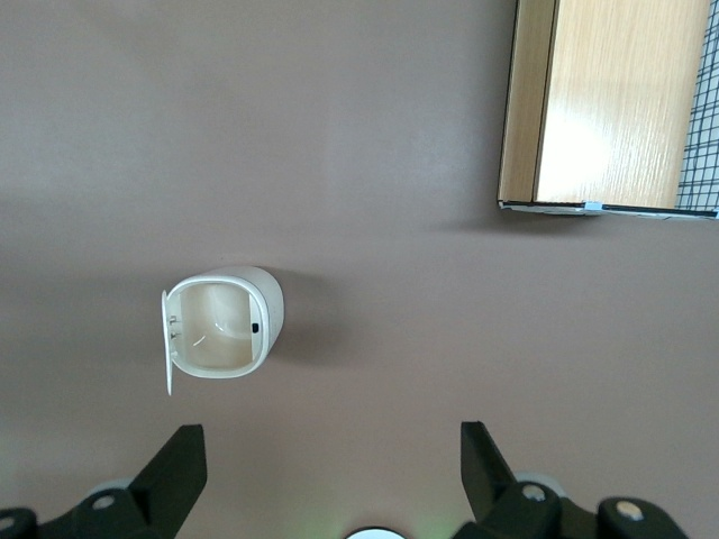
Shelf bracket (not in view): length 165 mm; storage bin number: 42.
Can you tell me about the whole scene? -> The camera looks at a mostly bare, greyish surface with a small white container whose lid is open. A light wood-grain object with a grid pattern beside it is cut off at the upper right. Two black gripper fingers reach in from the bottom, with part of a white rounded object between them.
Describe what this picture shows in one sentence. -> A small white container with its lid open sits on a plain greyish surface, with a wood-grain object in the upper right corner and black gripper fingers at the bottom edge.
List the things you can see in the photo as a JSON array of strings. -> ["white container with an open lid", "wood-grain box-like object", "dark grid pattern on a light background", "black gripper fingers", "white rounded object at the bottom edge", "plain greyish surface"]
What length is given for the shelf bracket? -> 165 mm
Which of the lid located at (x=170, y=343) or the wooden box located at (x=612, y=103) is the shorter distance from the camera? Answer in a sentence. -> That would be the wooden box.
